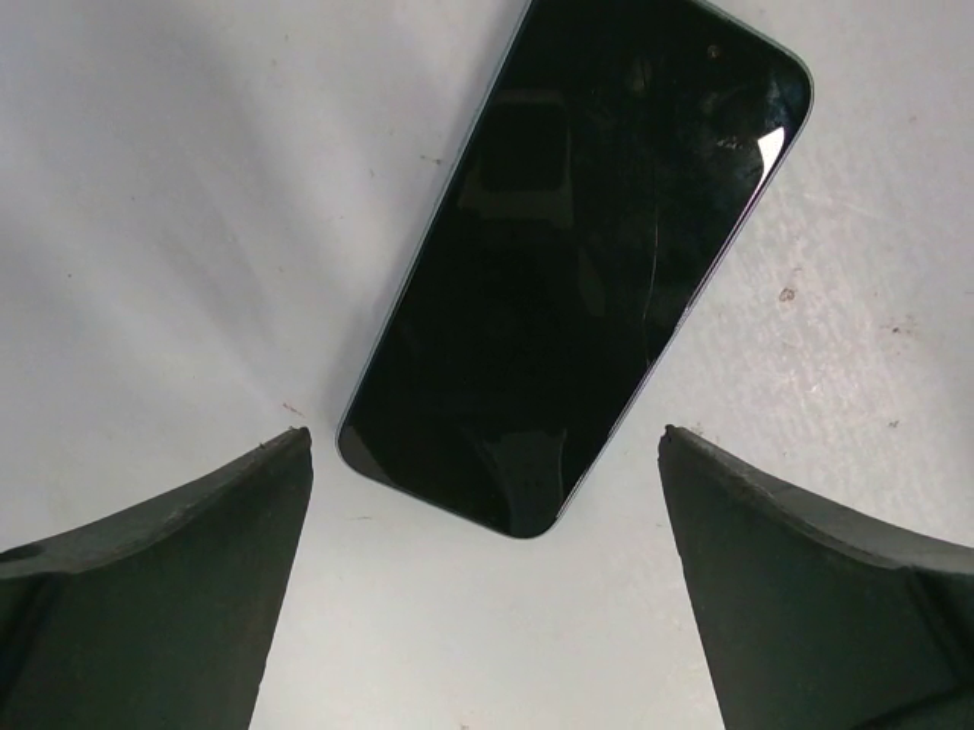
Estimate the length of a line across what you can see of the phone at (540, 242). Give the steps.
Real span: about 6.8 cm
Edges: (443, 197), (686, 310)
Apparent span = sqrt((686 - 443)^2 + (310 - 197)^2) = 268 px
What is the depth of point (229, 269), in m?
0.155
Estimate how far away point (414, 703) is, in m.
0.209
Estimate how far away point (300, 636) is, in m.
0.197
